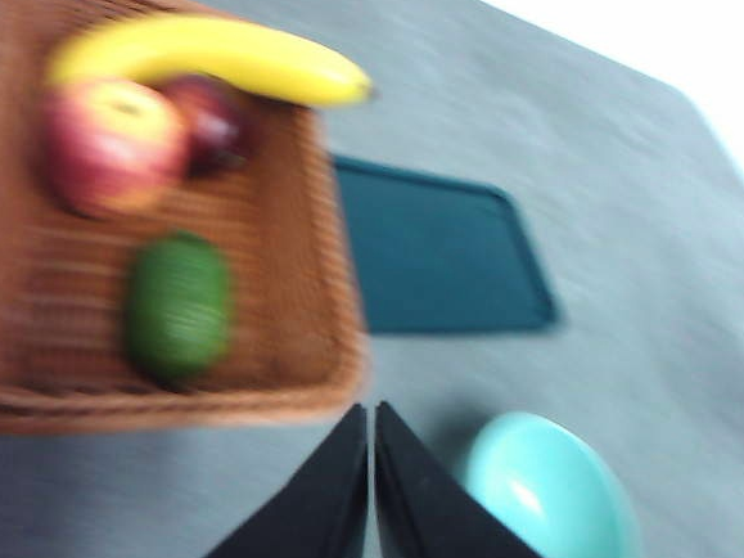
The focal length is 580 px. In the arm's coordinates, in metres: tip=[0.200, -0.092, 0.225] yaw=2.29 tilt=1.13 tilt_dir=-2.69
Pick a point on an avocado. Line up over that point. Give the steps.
Avocado: pixel (177, 310)
Spot straight below the gripper: below the picture
Error right in the picture ≈ -0.030 m
Error up in the picture ≈ 0.118 m
Picture right, in the arm's axes = (cos(yaw), sin(yaw)) = (cos(2.29), sin(2.29)) = (-0.659, 0.752)
Picture up, in the arm's axes = (-sin(yaw), cos(yaw)) = (-0.752, -0.659)
Move = error right · picture right + error up · picture up = -0.030 · (-0.659, 0.752) + 0.118 · (-0.752, -0.659) = (-0.069, -0.100) m
Goal = tip + move = (0.200, -0.092) + (-0.069, -0.100) = (0.131, -0.192) m
Distance to move = √((-0.069)² + (-0.100)²) = 0.121 m
Lined up before moving (within 0.02 m)? 0.121 ≥ 0.02, so no
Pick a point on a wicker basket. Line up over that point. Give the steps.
Wicker basket: pixel (297, 253)
Spot straight below the gripper: below the picture
Error right in the picture ≈ 0.031 m
Error up in the picture ≈ 0.187 m
Picture right, in the arm's axes = (cos(yaw), sin(yaw)) = (cos(2.29), sin(2.29)) = (-0.659, 0.752)
Picture up, in the arm's axes = (-sin(yaw), cos(yaw)) = (-0.752, -0.659)
Move = error right · picture right + error up · picture up = 0.031 · (-0.659, 0.752) + 0.187 · (-0.752, -0.659) = (-0.161, -0.100) m
Goal = tip + move = (0.200, -0.092) + (-0.161, -0.100) = (0.039, -0.192) m
Distance to move = √((-0.161)² + (-0.100)²) = 0.190 m
Lined up before moving (within 0.02 m)? 0.190 ≥ 0.02, so no
